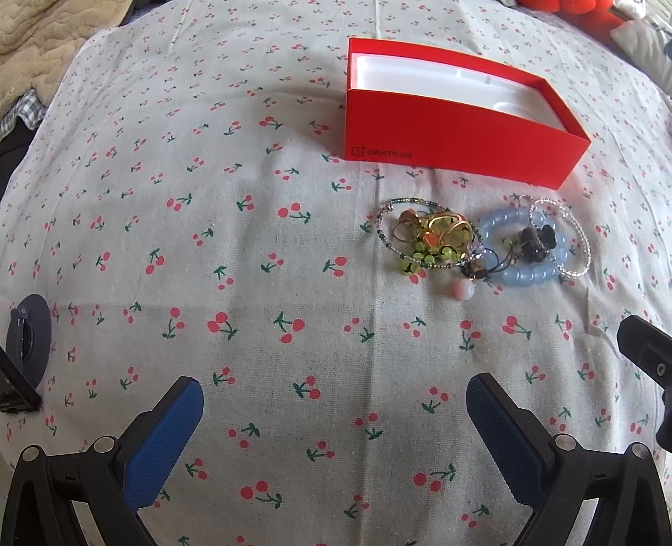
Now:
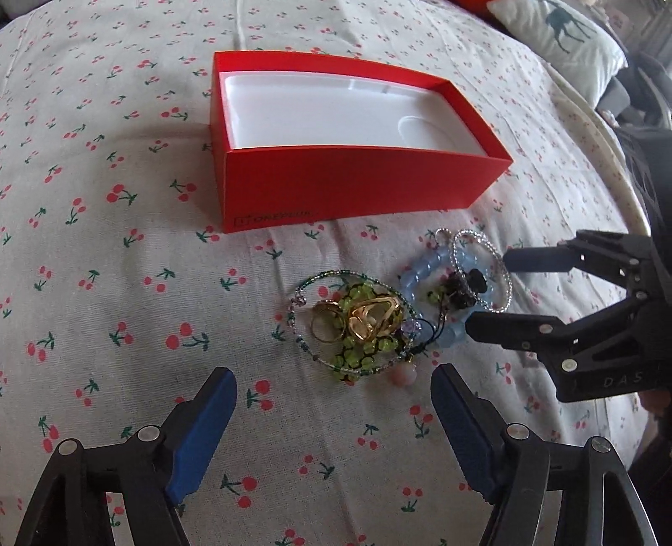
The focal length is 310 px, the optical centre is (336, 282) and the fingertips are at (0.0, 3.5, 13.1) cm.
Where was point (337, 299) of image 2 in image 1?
[420, 218]
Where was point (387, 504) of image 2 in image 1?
[411, 393]
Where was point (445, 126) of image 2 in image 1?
[538, 115]
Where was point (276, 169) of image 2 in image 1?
[386, 110]
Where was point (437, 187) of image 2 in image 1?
[524, 158]
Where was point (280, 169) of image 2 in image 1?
[388, 110]
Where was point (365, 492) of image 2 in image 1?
[393, 372]
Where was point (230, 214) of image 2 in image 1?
[349, 143]
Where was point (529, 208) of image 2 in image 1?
[620, 206]
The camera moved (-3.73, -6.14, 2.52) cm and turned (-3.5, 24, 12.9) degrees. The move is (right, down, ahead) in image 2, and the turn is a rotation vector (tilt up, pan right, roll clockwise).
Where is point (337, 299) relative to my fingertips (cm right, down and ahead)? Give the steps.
Same point in image 1: (420, 218)
Lens distortion: small
With the camera's turn undone = (420, 218) rotated by (3.5, -24, -12.9) degrees = (270, 196)
Shift in y = 196 − 299 = -103 px
Pixels from centre = 196 − 282 = -86 px
Depth = (focal length × move down − pixels from centre × move ahead) ÷ shift = (310 × (-6.14) − (-86) × 2.52) ÷ (-103) = (-1903.4 − (-216.72)) ÷ (-103) = -1686.68 ÷ (-103) = 16.4 cm
Right of the camera = (x − centre x) × depth ÷ focal length = (337 − 336) × 16.4 ÷ 310 = 0.1 cm
Down from the camera = (y − centre y) × depth ÷ focal length = (299 − 282) × 16.4 ÷ 310 = 0.9 cm
From the fingertips = (right, down, depth) − fingertips = (0.1, 0.9, 16.4) − (0.0, 3.5, 13.1) = (0.1, -2.6, 3.3) cm
Is that point where the fingertips would close? no
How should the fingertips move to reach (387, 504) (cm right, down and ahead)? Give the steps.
Same point in image 1: (411, 393)
Lens distortion: too large to triangulate
Depth by eye ≈ 11.5 cm
Right of the camera ≈ 2.4 cm
Down from the camera ≈ 10.2 cm
From the fingertips = (right, down, depth) − fingertips = (2.4, 10.2, 11.5) − (0.0, 3.5, 13.1) = (2.4, 6.7, -1.6) cm
Is that point where the fingertips would close? no
